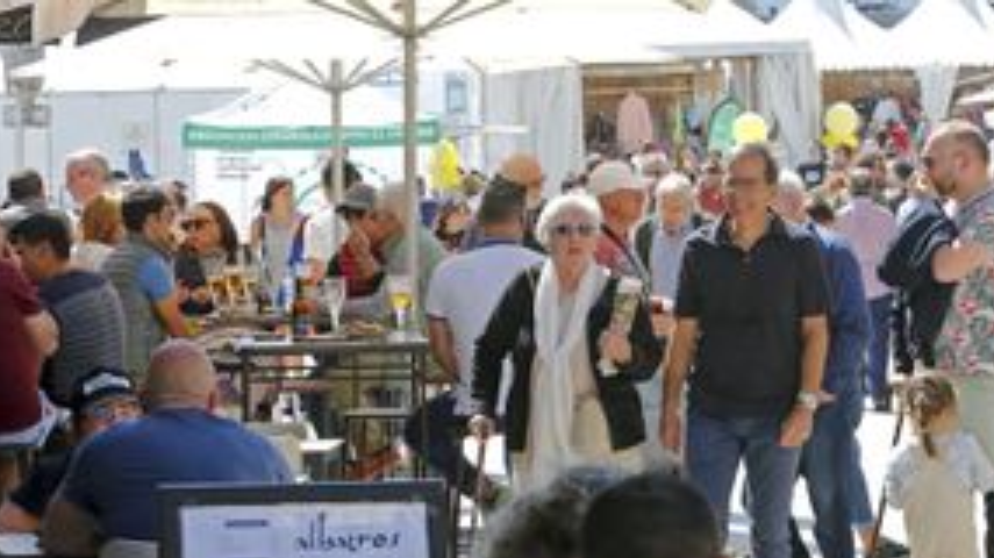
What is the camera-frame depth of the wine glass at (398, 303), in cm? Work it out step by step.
Opposite edges: (399, 275), (402, 331)
Physical size parallel to the image plane ≈ 24.3 cm
Apparent size = √((402 − 399)² + (331 − 275)²) = 56 px
Focal length ≈ 3670 px
Depth = focal length × physical size ÷ apparent size = 3670 × 24.3 ÷ 56 = 1592.5 cm
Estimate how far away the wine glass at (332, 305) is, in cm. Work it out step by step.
Opposite edges: (334, 277), (334, 332)
Physical size parallel to the image plane ≈ 24.6 cm
Apparent size = 332 − 277 = 55 px
Depth = focal length × physical size ÷ apparent size = 3670 × 24.6 ÷ 55 = 1641.5 cm
